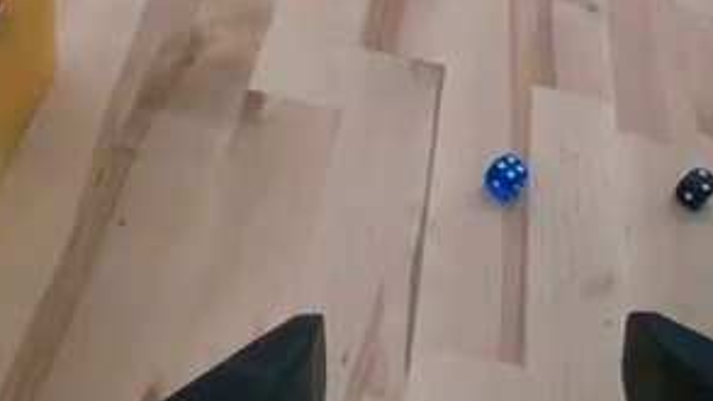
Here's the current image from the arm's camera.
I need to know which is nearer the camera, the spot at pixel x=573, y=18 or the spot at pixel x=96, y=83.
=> spot at pixel x=96, y=83
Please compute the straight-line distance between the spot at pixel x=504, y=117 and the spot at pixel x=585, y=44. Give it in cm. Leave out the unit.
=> 7.9
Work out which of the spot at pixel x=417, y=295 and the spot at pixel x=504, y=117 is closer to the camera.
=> spot at pixel x=417, y=295
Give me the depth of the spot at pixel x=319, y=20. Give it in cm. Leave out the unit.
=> 39.4
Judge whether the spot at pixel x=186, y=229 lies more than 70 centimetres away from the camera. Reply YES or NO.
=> NO.
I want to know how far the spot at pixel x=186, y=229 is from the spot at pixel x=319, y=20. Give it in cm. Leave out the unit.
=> 13.9
